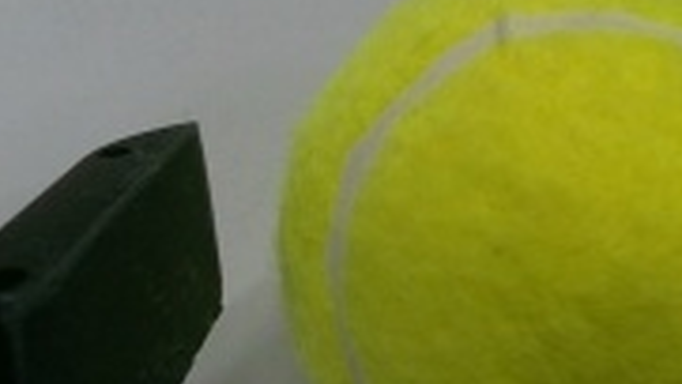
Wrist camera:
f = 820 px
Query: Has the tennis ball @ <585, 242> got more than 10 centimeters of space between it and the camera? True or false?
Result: False.
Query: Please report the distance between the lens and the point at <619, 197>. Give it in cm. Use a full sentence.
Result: The depth of the point at <619, 197> is 6.1 centimeters.
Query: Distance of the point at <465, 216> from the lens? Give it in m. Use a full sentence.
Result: The point at <465, 216> has a depth from the camera of 0.065 meters.
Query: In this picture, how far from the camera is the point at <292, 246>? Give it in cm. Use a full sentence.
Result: Measured from the camera, the point at <292, 246> is 8.2 centimeters away.
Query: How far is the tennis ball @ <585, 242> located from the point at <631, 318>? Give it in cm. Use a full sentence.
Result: The Euclidean distance from the tennis ball @ <585, 242> to the point at <631, 318> measures 0.7 centimeters.
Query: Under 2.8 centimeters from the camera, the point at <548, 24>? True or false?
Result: False.
